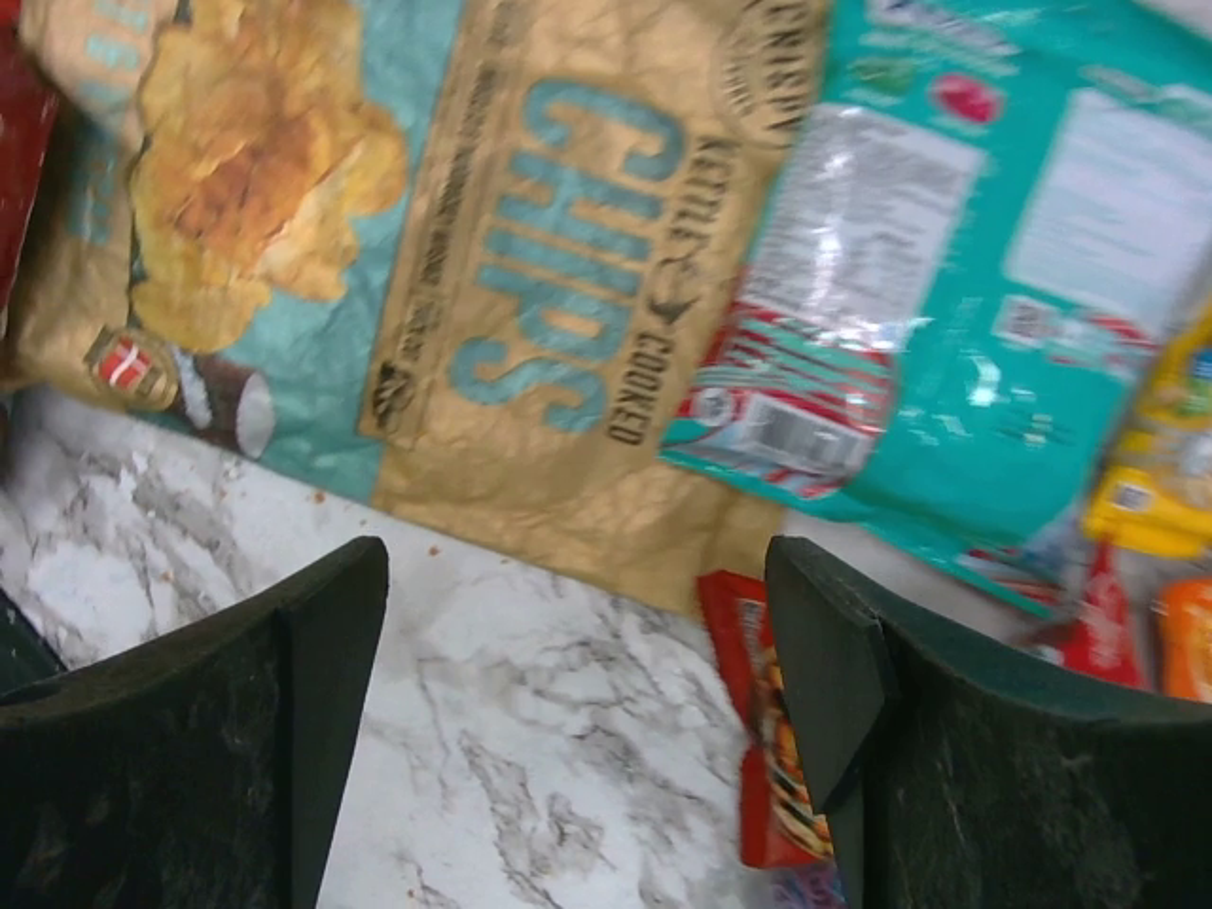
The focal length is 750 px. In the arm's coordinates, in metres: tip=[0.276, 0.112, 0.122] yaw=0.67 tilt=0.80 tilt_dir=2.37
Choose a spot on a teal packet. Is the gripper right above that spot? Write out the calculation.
Teal packet: pixel (981, 245)
Spot straight below the gripper: (624, 482)
Error right in the image ≈ 0.103 m
Error up in the image ≈ 0.072 m
Image right, in the arm's axes = (cos(yaw), sin(yaw)) = (cos(0.67), sin(0.67)) = (0.784, 0.621)
Image up, in the arm's axes = (-sin(yaw), cos(yaw)) = (-0.621, 0.784)
Move = error right · image right + error up · image up = 0.103 · (0.784, 0.621) + 0.072 · (-0.621, 0.784) = (0.036, 0.120) m
Goal = tip + move = (0.276, 0.112) + (0.036, 0.120) = (0.312, 0.232) m
Distance to move = √(0.036² + 0.120²) = 0.125 m
Lined up (within 0.02 m)? 0.125 ≥ 0.02, so no
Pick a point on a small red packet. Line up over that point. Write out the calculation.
Small red packet: pixel (1095, 644)
Spot straight below the gripper: (624, 482)
Error right in the image ≈ 0.129 m
Error up in the image ≈ -0.034 m
Image right, in the arm's axes = (cos(yaw), sin(yaw)) = (cos(0.67), sin(0.67)) = (0.784, 0.621)
Image up, in the arm's axes = (-sin(yaw), cos(yaw)) = (-0.621, 0.784)
Move = error right · image right + error up · image up = 0.129 · (0.784, 0.621) + (-0.034) · (-0.621, 0.784) = (0.122, 0.053) m
Goal = tip + move = (0.276, 0.112) + (0.122, 0.053) = (0.398, 0.165) m
Distance to move = √(0.122² + 0.053²) = 0.133 m
Lined up before the move (within 0.02 m)? 0.133 ≥ 0.02, so no
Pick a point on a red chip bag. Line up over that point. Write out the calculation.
Red chip bag: pixel (781, 828)
Spot straight below the gripper: (624, 482)
Error right in the image ≈ 0.052 m
Error up in the image ≈ -0.106 m
Image right, in the arm's axes = (cos(yaw), sin(yaw)) = (cos(0.67), sin(0.67)) = (0.784, 0.621)
Image up, in the arm's axes = (-sin(yaw), cos(yaw)) = (-0.621, 0.784)
Move = error right · image right + error up · image up = 0.052 · (0.784, 0.621) + (-0.106) · (-0.621, 0.784) = (0.107, -0.051) m
Goal = tip + move = (0.276, 0.112) + (0.107, -0.051) = (0.383, 0.061) m
Distance to move = √(0.107² + (-0.051)²) = 0.119 m
Lined up before the move (within 0.02 m)? 0.119 ≥ 0.02, so no
